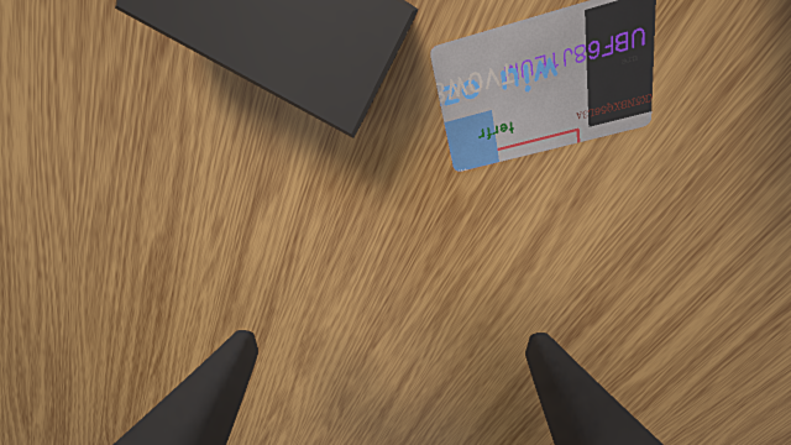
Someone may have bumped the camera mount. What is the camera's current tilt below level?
64°

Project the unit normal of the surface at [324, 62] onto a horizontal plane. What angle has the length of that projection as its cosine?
90°

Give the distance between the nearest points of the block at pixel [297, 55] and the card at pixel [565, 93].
1.1 cm

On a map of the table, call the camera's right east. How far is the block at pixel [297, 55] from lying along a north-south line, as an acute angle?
64°

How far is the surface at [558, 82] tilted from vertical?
90°

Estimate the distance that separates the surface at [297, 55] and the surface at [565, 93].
10.9 cm

